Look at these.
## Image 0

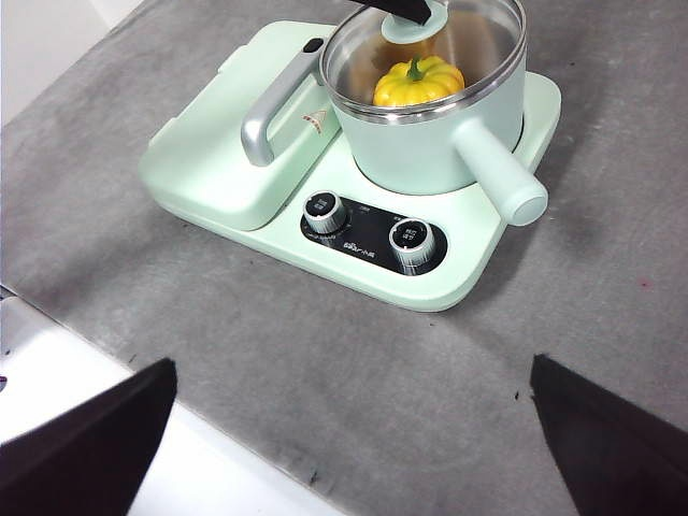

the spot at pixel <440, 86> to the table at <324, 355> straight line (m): 0.246
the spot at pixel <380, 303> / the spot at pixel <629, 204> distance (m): 0.229
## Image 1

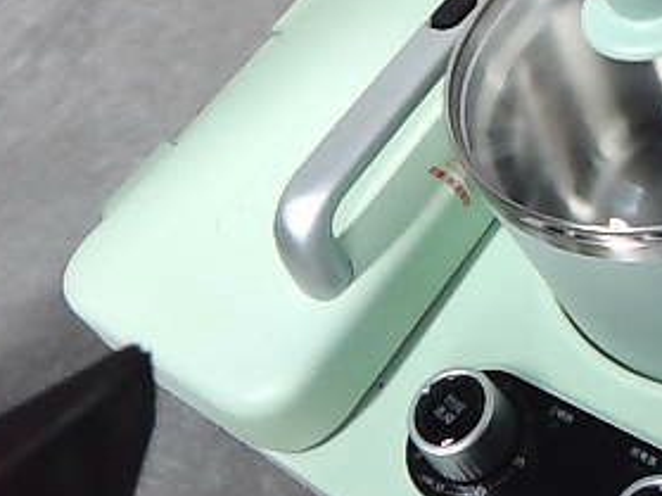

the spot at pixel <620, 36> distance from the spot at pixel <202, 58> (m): 0.464
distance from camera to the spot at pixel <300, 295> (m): 0.422
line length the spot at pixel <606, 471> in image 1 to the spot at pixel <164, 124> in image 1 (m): 0.431
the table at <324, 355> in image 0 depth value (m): 0.412
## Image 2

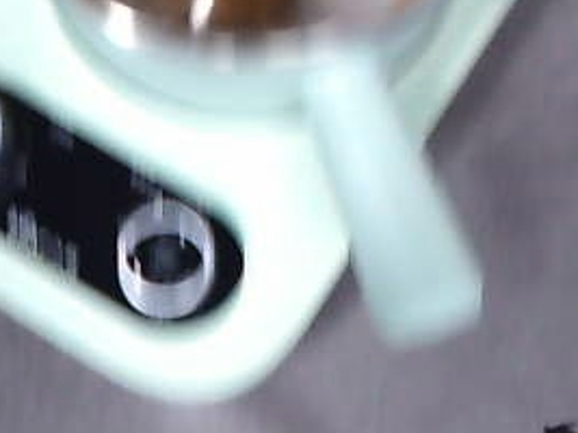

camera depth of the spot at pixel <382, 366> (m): 0.391
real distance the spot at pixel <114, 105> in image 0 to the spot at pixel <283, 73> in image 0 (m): 0.429
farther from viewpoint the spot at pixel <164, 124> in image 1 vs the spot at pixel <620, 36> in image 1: spot at pixel <164, 124> in image 1
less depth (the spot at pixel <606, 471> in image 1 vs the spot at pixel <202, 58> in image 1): spot at pixel <606, 471> in image 1
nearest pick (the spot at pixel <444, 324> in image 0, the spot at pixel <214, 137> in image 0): spot at pixel <444, 324> in image 0
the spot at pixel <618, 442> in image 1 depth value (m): 0.354
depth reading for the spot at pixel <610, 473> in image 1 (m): 0.349
